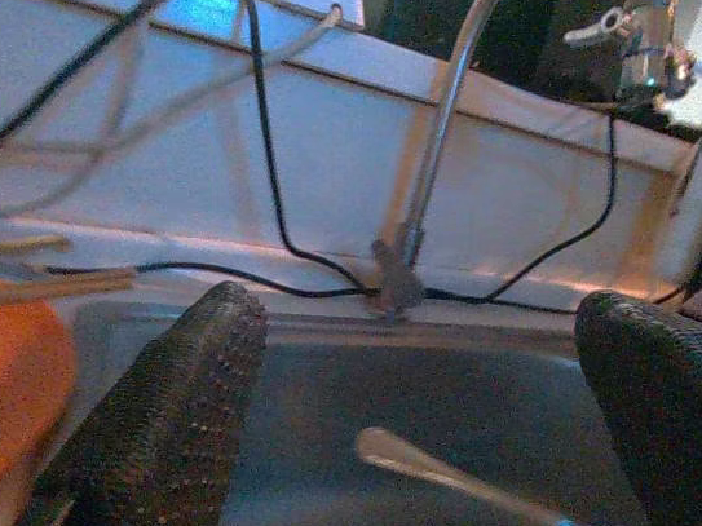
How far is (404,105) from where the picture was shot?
458mm

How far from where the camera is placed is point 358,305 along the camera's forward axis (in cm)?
50.0

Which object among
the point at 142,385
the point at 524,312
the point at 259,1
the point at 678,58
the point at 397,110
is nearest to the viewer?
the point at 142,385

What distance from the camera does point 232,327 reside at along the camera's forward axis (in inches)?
3.39

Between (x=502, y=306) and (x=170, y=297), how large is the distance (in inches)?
14.00

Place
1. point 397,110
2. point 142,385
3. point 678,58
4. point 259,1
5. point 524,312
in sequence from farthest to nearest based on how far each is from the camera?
point 524,312 → point 397,110 → point 259,1 → point 678,58 → point 142,385

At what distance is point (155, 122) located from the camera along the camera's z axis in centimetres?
39.8

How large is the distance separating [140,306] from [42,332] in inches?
3.53

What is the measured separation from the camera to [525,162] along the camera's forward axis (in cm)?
53.2

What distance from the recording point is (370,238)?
1.643 feet

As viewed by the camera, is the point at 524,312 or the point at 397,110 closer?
the point at 397,110

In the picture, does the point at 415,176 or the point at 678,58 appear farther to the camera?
the point at 415,176

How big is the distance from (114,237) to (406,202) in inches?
9.94

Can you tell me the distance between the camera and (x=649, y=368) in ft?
0.247

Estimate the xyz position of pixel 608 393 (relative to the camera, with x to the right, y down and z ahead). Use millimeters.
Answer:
(44, 22, 87)

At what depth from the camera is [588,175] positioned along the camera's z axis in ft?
1.863

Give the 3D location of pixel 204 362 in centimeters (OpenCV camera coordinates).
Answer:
(-2.0, 1.4, 7.5)

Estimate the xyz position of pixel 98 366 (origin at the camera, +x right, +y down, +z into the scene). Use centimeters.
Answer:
(-15.0, 6.2, 31.8)

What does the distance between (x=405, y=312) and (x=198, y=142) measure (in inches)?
9.56

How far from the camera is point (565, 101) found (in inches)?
20.85

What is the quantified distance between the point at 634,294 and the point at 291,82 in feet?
1.638

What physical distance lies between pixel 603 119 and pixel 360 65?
0.945 feet

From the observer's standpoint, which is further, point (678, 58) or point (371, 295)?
point (371, 295)
